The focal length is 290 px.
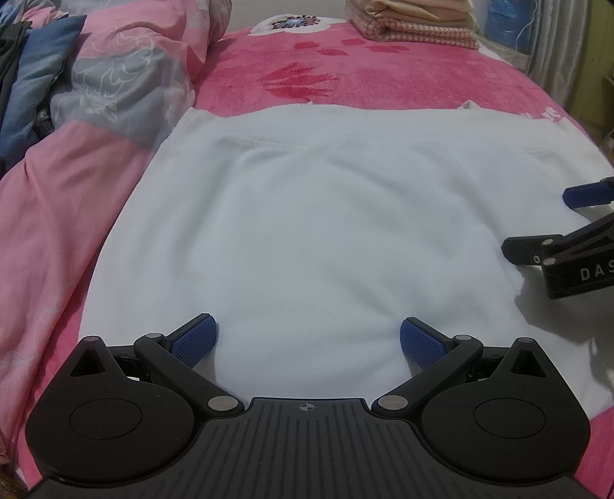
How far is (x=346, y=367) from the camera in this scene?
0.423 feet

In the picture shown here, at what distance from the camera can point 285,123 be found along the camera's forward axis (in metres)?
0.236

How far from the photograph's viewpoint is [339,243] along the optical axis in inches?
6.58

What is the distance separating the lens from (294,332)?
141mm

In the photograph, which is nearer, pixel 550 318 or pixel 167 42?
pixel 550 318

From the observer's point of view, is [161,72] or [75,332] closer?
[75,332]

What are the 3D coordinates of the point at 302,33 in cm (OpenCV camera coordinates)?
(-1.1, -45.2, 46.5)

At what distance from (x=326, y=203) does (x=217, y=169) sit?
0.091 metres

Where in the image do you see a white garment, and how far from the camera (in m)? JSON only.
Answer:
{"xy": [307, 215], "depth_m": 0.181}

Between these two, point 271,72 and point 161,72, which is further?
point 271,72

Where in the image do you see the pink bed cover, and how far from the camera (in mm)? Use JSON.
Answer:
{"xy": [345, 73], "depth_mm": 327}

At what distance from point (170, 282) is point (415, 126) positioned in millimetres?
225

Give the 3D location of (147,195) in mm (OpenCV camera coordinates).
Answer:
(-127, -47, 199)

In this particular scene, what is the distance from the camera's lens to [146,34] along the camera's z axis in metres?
0.224

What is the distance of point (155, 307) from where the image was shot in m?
0.152

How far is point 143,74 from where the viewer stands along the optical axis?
0.224 meters

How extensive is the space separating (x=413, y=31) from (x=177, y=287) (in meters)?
0.554

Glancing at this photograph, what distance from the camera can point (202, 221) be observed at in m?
0.188

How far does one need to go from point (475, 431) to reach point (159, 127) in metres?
0.319
